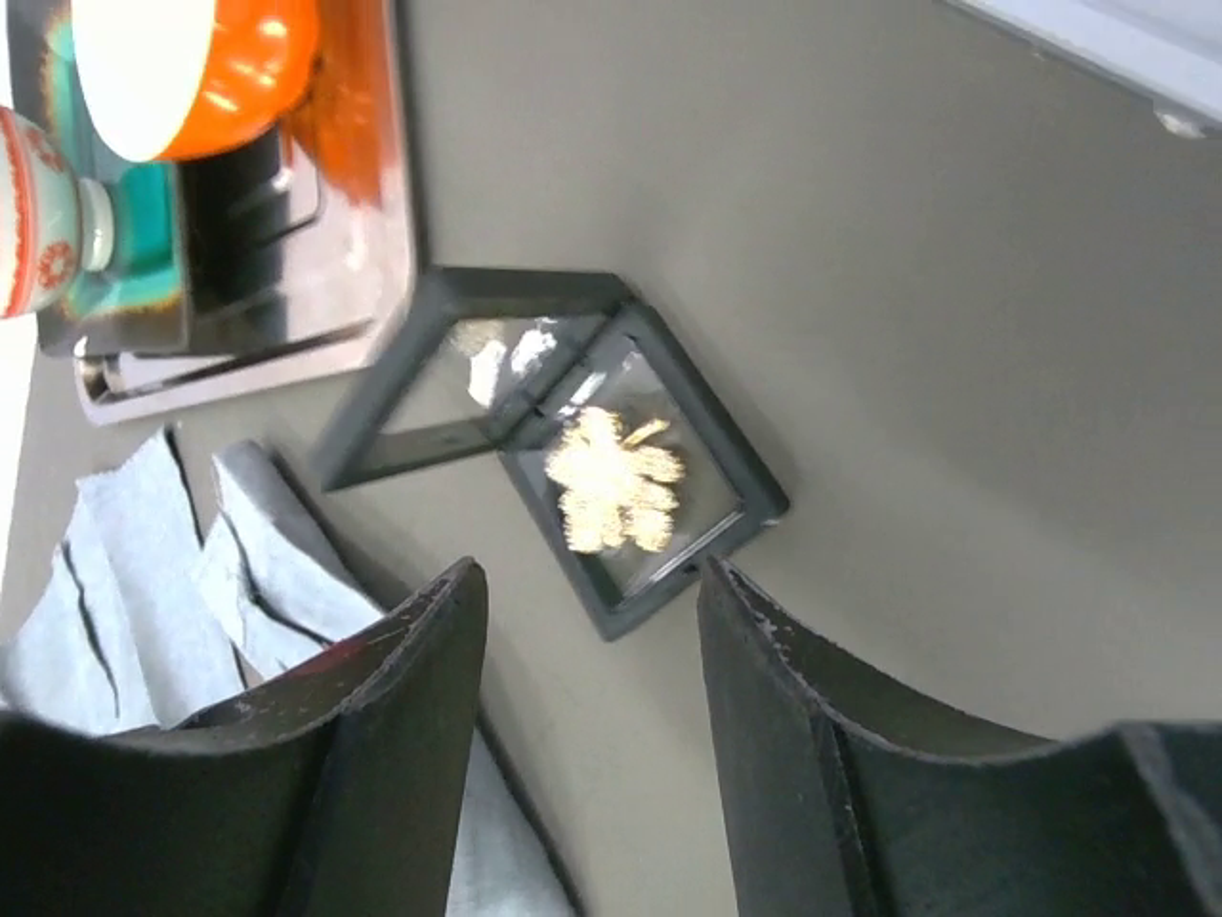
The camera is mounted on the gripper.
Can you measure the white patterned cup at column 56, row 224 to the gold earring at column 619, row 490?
35.3 centimetres
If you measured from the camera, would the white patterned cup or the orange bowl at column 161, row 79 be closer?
The orange bowl
